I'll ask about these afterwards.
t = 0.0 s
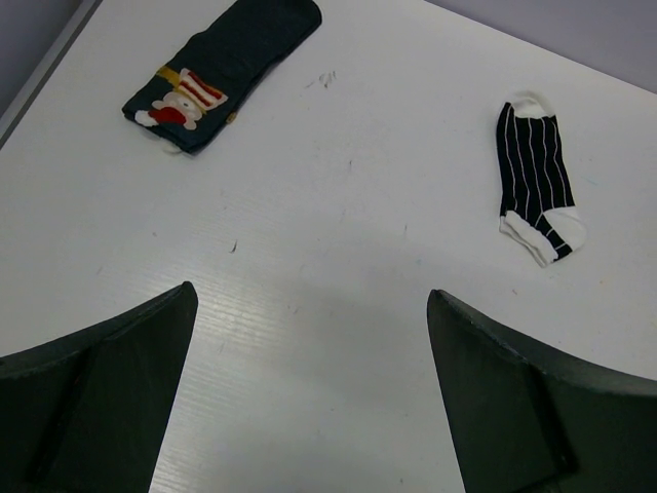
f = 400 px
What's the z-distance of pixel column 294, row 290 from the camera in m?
0.360 meters.
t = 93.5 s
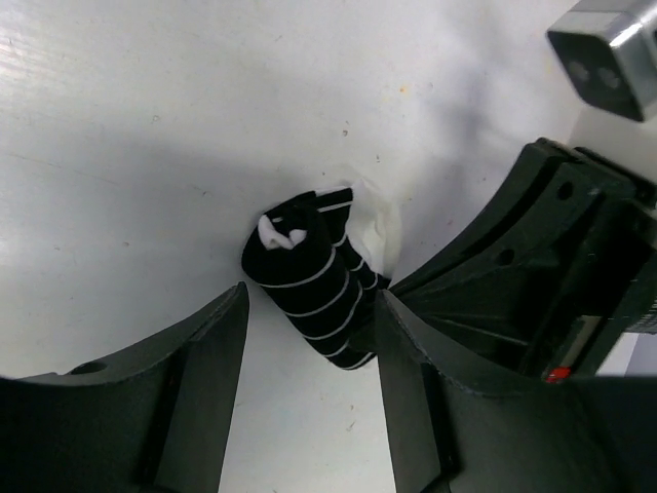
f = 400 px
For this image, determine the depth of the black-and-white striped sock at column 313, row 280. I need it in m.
0.172 meters.
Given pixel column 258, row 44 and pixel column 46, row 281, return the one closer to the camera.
Pixel column 46, row 281.
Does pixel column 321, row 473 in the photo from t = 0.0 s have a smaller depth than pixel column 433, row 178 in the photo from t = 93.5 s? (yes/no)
No.
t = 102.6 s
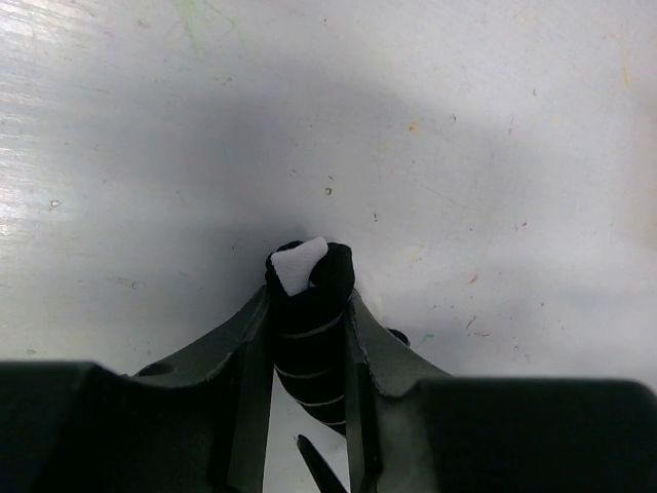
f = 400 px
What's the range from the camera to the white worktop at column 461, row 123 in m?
0.172 meters.
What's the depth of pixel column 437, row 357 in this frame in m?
0.221 meters.
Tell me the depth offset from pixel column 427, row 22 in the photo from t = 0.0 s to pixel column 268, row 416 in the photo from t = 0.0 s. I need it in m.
-0.168 meters.
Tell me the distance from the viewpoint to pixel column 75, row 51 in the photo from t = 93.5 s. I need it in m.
0.130 meters.
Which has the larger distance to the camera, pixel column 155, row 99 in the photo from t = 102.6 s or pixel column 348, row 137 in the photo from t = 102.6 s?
Pixel column 348, row 137 in the photo from t = 102.6 s.
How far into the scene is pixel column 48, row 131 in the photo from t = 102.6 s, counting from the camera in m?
0.107 meters.
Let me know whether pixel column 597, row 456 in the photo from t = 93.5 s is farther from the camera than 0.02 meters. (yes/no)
Yes.
